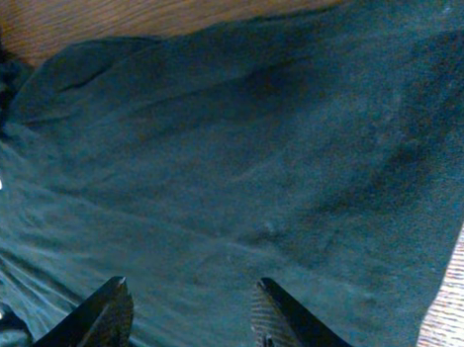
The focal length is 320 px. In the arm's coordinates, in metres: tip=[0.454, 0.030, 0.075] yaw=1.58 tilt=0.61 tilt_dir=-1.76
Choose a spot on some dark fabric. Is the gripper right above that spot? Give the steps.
Dark fabric: pixel (270, 147)
Going straight down, the gripper lands at: (284, 205)
Gap right in the picture: about -0.010 m
Gap up in the picture: about 0.028 m
Picture right, in the arm's axes = (cos(yaw), sin(yaw)) = (cos(1.58), sin(1.58)) = (-0.009, 1.000)
Picture up, in the arm's axes = (-sin(yaw), cos(yaw)) = (-1.000, -0.009)
Move = gap right * picture right + gap up * picture up = -0.010 * (-0.009, 1.000) + 0.028 * (-1.000, -0.009) = (-0.028, -0.010) m
New position = tip + move = (0.454, 0.030) + (-0.028, -0.010) = (0.426, 0.020) m
Distance to move = sqrt((-0.028)^2 + (-0.010)^2) = 0.030 m
Lined up (within 0.02 m)? 0.030 >= 0.02, so no
